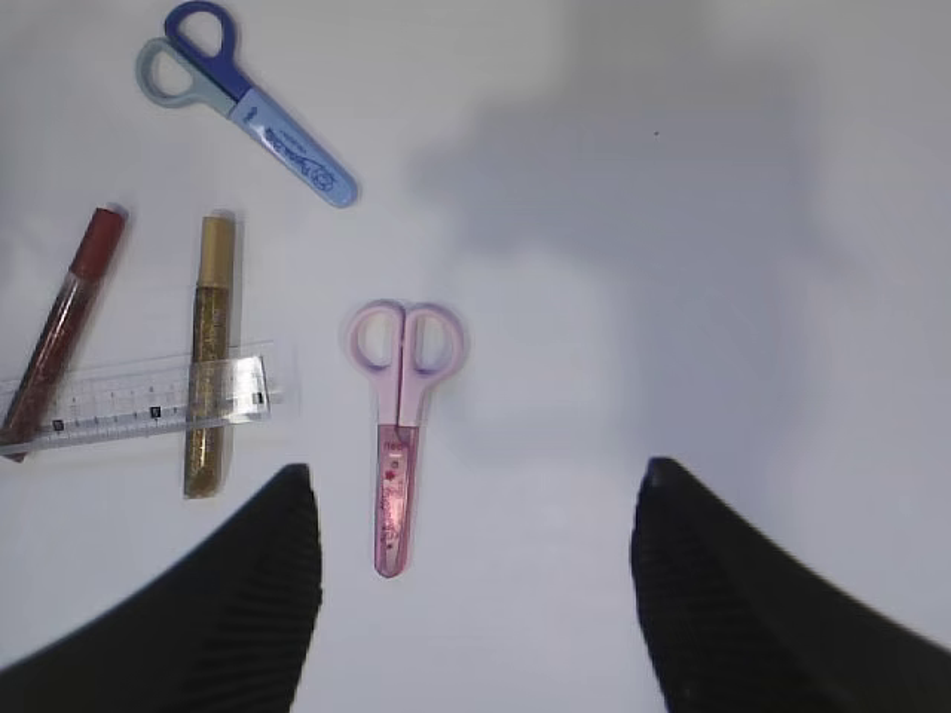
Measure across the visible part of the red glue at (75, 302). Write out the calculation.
Physical span ≈ 12.9 cm
Edges: (10, 453), (117, 207)
Apparent span = sqrt((117 - 10)^2 + (453 - 207)^2) = 268 px
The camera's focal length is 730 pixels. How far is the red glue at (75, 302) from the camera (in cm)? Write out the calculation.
Depth = focal length * physical span / apparent span = 730 * 12.9 / 268 = 35.1 cm
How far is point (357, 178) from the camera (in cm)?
33.4
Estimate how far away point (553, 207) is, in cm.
32.0
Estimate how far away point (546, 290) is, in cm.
32.1
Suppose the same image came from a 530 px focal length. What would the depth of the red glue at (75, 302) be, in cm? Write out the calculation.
Depth = focal length * physical span / apparent span = 530 * 12.9 / 268 = 25.5 cm
